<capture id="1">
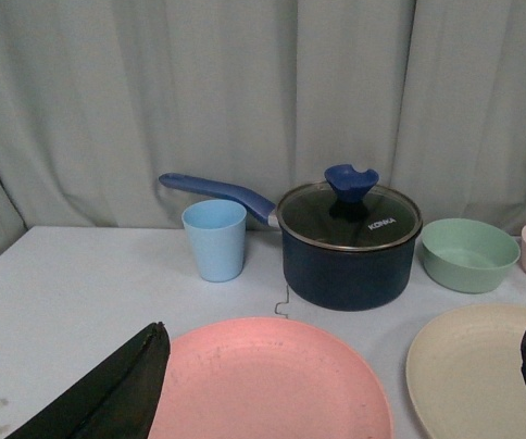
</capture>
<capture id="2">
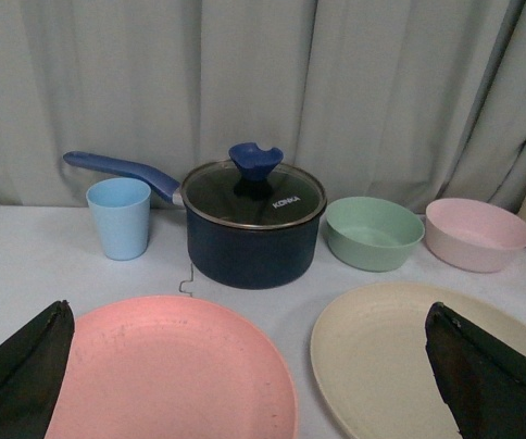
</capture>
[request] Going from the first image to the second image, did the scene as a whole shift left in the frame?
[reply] Yes
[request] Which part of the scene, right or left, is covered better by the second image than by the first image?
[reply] Right
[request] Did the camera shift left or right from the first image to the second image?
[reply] Right
